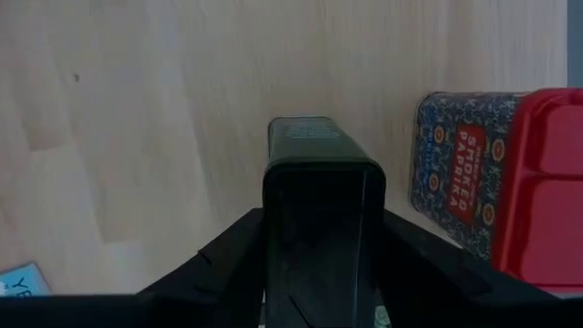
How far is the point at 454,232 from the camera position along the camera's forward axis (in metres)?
0.15

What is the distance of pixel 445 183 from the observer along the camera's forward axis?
15.6cm

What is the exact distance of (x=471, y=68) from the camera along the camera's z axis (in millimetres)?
182

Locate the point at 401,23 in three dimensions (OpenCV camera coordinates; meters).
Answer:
(0.056, -0.072, 0.176)

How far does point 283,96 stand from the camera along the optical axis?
0.591ft

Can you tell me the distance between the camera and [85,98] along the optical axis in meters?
0.31

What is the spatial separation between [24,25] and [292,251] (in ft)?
1.11

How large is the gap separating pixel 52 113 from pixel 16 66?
0.161 ft

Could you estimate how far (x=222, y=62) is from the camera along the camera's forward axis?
0.17 m

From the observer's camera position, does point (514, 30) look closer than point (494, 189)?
No

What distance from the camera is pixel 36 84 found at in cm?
30.5

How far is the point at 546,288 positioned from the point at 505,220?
0.03 m

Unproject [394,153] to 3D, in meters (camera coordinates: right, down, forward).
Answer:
(0.055, -0.006, 0.189)

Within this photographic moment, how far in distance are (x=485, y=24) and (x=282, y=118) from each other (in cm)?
11.5

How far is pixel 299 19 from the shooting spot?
173mm

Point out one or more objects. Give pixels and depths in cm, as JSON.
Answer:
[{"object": "dark green tin", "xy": [317, 214], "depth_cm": 9.2}, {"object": "red-topped paprika tin", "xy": [498, 184], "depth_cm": 12.0}]

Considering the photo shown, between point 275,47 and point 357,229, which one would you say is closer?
point 357,229

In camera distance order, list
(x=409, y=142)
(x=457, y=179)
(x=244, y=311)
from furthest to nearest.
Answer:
1. (x=409, y=142)
2. (x=457, y=179)
3. (x=244, y=311)
